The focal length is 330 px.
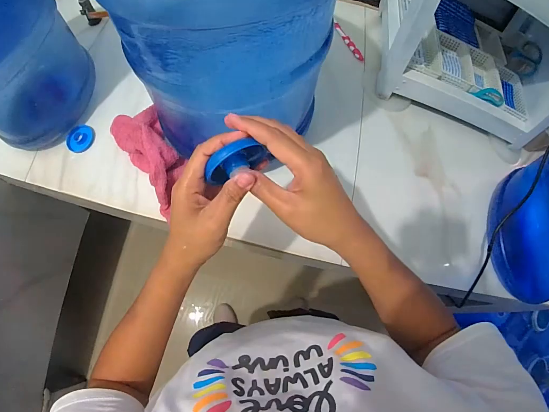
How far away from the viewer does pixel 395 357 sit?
0.26 m

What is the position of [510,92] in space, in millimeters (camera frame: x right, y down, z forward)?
(525, -235, 545)

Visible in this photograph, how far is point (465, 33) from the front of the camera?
548 mm

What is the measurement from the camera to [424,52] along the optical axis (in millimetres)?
526

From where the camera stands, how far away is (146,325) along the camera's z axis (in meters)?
0.30

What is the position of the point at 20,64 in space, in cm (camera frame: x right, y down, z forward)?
(-36.4, -21.0, 33.8)

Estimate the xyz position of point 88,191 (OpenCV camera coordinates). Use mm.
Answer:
(-316, -25, 498)

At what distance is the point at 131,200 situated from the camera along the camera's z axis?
1.642 ft

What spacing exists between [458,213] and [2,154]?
3.036ft

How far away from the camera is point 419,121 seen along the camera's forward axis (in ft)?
1.89

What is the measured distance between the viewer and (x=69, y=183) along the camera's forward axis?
0.50 metres

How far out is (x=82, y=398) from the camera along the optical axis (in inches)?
9.32

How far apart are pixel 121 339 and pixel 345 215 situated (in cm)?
26.0

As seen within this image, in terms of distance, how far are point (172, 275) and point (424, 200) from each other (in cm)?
43.4

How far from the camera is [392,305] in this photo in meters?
0.31

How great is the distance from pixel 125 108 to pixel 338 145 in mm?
388

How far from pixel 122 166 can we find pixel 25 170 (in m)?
0.23
